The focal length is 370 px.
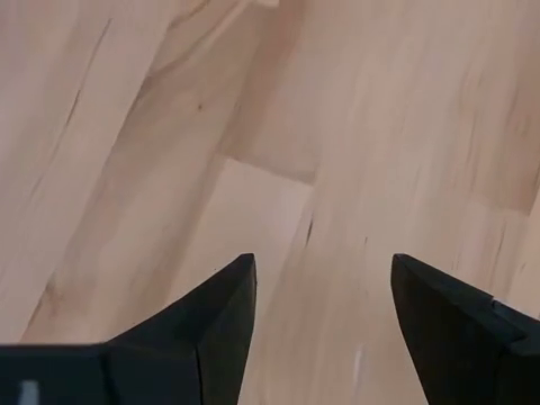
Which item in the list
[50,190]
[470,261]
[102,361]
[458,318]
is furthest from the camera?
[50,190]

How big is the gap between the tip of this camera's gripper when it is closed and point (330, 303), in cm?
4.9

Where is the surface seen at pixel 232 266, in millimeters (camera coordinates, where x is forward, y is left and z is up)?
(95, 10, -17)

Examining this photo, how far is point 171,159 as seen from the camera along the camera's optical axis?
0.17 m

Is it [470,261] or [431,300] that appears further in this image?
[470,261]

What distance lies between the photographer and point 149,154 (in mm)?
171

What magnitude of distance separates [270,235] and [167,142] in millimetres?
65

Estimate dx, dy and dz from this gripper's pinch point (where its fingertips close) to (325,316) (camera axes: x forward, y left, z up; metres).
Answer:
(0.042, -0.006, -0.028)

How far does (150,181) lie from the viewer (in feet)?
0.55

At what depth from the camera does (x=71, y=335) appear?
0.16m

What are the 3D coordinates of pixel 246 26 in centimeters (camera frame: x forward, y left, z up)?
(17.9, 1.1, 8.6)

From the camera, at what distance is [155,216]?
6.48 inches

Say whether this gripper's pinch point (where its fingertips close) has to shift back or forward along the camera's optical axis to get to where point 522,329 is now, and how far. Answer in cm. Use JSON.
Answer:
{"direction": "back", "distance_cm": 4.9}

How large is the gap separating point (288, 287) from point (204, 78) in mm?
105

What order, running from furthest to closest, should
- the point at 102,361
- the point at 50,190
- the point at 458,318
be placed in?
the point at 50,190, the point at 458,318, the point at 102,361

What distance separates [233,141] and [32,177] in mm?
94

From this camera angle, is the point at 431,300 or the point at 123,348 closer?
the point at 123,348

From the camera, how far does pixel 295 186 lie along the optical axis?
0.16 metres

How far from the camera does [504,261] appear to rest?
14.8 centimetres

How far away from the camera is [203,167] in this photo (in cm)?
16.7

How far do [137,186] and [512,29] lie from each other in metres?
0.19

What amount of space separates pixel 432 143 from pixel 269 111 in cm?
7.6

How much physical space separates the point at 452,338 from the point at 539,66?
0.16 meters

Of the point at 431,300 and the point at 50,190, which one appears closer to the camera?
the point at 431,300

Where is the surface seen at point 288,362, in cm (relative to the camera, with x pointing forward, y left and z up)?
(14.8, -0.8, -6.6)

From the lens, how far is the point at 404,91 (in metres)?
0.17

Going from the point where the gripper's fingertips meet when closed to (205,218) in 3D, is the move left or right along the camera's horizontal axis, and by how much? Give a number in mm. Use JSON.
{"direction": "left", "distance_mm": 46}
